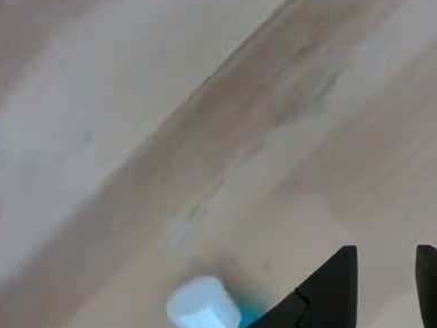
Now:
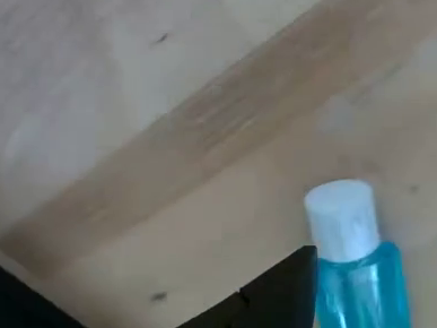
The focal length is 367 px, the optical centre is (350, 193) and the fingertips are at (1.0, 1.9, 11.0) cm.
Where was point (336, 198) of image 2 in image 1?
[193, 297]
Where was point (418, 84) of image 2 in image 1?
[240, 194]
